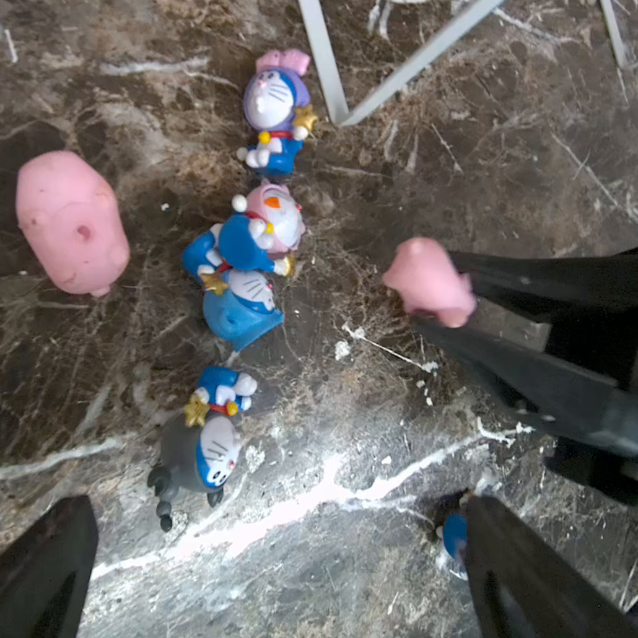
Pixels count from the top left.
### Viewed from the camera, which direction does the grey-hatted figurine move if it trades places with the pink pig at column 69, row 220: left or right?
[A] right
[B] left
[B]

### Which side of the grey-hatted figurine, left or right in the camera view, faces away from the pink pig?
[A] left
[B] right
[B]

